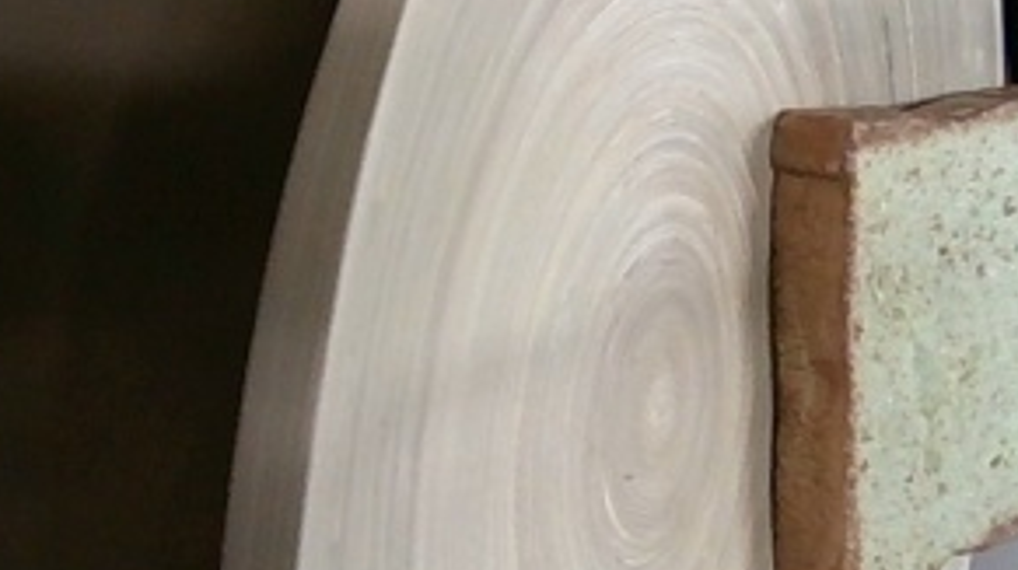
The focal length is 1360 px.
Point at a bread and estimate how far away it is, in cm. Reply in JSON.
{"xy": [960, 232], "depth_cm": 30.3}
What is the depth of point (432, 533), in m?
0.195
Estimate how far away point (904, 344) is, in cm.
29.1
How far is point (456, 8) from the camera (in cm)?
18.6
